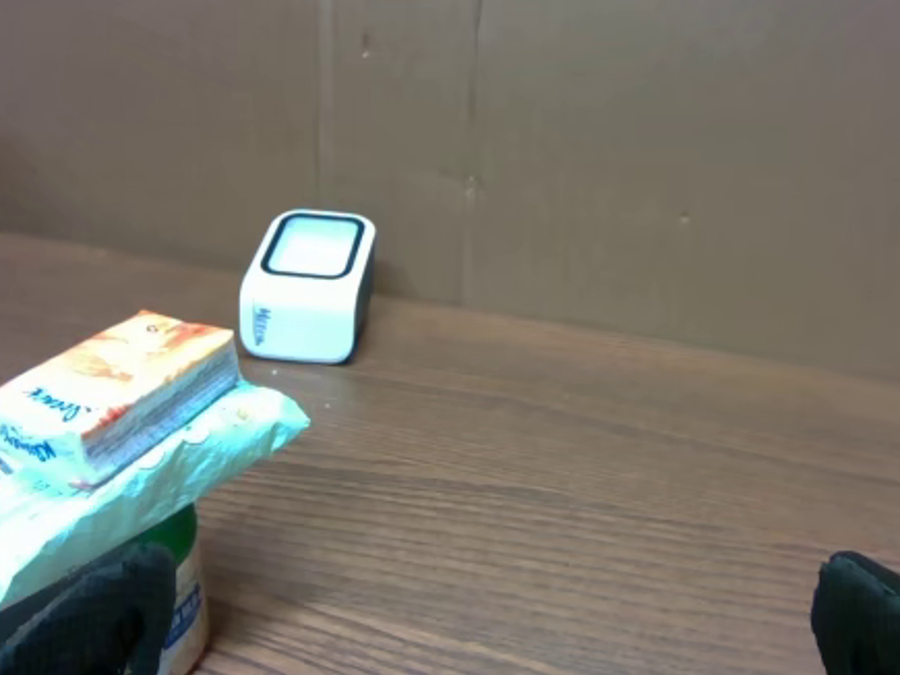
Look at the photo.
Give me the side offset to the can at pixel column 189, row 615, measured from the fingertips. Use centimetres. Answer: 12.3 centimetres to the left.
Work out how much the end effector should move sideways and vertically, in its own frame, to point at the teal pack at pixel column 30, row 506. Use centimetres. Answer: 15.0 centimetres to the left; 6.7 centimetres down.
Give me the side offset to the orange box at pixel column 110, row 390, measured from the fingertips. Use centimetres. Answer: 13.4 centimetres to the left.
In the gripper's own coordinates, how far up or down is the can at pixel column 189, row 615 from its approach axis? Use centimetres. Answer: 14.1 centimetres down.
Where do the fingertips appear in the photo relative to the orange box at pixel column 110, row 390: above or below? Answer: Below.
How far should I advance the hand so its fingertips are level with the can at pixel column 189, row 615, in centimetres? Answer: About 12.3 centimetres.
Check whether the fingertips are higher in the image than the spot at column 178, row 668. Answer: Yes.
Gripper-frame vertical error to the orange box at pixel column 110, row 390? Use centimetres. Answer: 4.1 centimetres down.
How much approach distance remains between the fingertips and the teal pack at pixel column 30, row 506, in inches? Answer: About 3.9 inches.
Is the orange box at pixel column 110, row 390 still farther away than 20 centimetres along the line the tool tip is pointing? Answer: No.
